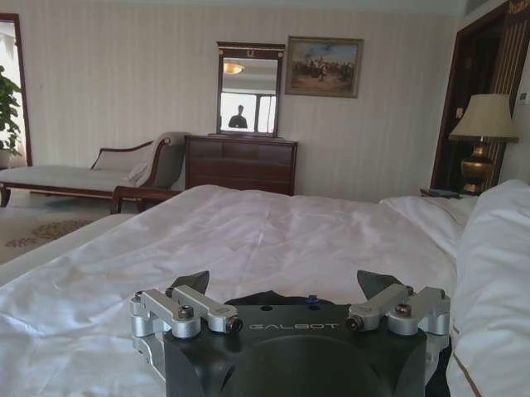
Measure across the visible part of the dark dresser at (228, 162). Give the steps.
Real size ≈ 112.4 cm
Opposite edges: (186, 160), (295, 167)
Apparent size = √((295 - 186)² + (167 - 160)²) = 109 px
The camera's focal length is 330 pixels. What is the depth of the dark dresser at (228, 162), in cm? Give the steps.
Distance = focal length · real size / apparent size = 330 · 112.4 / 109 = 340.3 cm
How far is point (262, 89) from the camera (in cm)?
362.1
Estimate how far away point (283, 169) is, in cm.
333.1
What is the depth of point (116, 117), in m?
3.830
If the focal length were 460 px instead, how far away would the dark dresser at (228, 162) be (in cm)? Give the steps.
Distance = focal length · real size / apparent size = 460 · 112.4 / 109 = 474.3 cm
